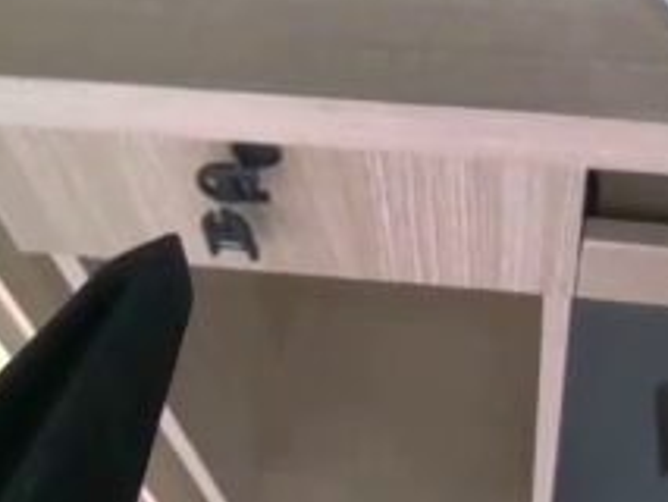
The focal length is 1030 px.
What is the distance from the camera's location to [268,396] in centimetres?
99.8

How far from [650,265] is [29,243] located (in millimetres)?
321

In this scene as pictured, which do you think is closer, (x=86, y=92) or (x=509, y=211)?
(x=86, y=92)

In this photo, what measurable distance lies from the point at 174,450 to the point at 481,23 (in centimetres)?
53.8

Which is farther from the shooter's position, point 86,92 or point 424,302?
point 424,302

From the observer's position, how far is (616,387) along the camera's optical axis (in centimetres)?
110.0

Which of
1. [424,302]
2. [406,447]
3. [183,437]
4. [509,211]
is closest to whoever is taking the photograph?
[509,211]

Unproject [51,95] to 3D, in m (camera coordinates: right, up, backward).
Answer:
(-0.111, 0.061, -0.444)

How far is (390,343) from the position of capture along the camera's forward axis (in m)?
1.045

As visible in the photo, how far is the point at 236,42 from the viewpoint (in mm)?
439

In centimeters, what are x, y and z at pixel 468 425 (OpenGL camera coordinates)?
(13.1, -16.9, -98.1)

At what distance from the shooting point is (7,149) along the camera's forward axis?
1.668 feet

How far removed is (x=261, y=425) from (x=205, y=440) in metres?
0.137

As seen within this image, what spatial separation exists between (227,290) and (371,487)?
23.4cm

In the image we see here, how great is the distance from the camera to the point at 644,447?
1054 mm

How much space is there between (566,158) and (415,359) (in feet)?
2.100

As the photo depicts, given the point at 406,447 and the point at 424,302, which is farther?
the point at 424,302

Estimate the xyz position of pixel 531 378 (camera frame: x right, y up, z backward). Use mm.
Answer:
(196, -127, -1003)

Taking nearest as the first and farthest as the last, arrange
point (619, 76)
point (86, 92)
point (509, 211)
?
point (619, 76)
point (86, 92)
point (509, 211)

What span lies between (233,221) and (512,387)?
583mm

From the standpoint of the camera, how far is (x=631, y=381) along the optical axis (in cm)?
110.3

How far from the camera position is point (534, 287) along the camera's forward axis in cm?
52.0

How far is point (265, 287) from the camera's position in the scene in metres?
0.976
